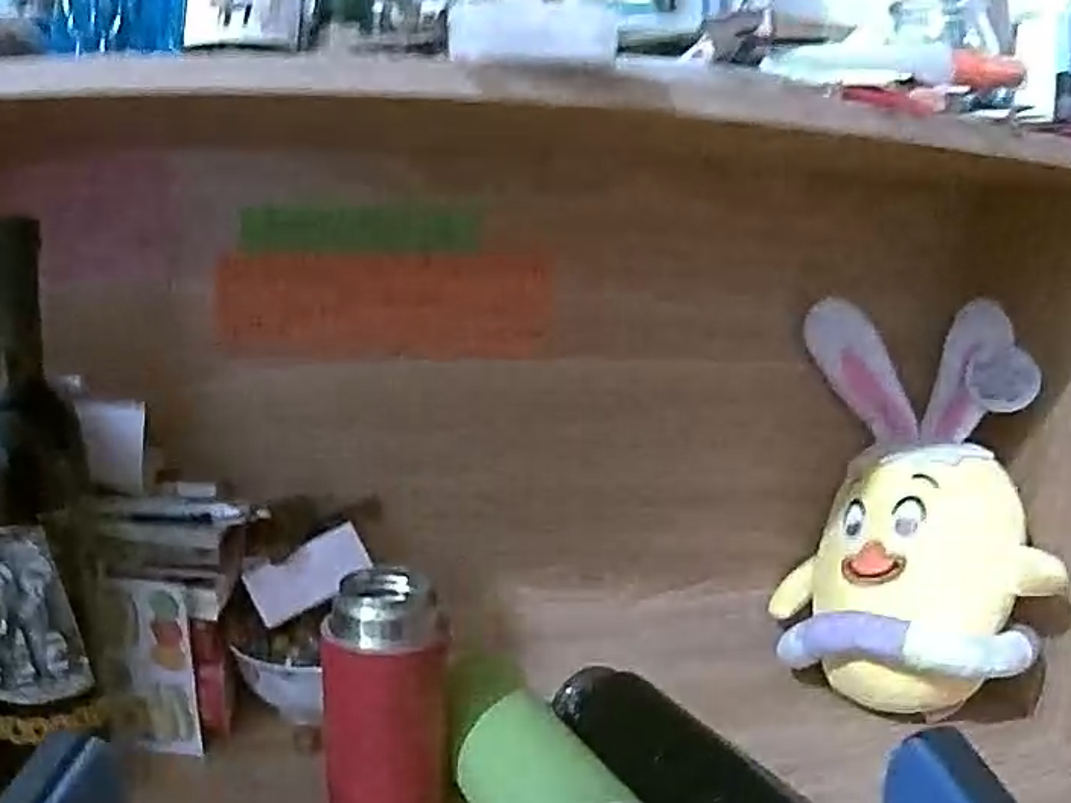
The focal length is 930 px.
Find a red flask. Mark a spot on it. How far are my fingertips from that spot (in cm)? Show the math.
Where the fingertips would meet: pixel (504, 713), depth ≈ 13.1 cm
Red flask: pixel (382, 707), depth ≈ 41.8 cm
Ahead = object depth − fingertip depth = 41.8 − 13.1 = 28.7 cm
Right of the fingertips ≈ -5.7 cm
Down from the fingertips ≈ 7.4 cm
Distance = √(ahead² + right² + down²) = √(28.7² + (-5.7)² + 7.4²) = 30.2 cm
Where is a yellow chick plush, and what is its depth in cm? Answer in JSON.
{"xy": [919, 586], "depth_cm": 52.3}
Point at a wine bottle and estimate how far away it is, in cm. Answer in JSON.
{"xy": [22, 525], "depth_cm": 37.6}
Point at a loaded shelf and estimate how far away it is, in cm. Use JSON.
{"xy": [432, 92], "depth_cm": 34.3}
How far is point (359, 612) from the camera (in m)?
0.415
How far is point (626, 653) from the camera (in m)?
0.651
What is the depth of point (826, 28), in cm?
58.7
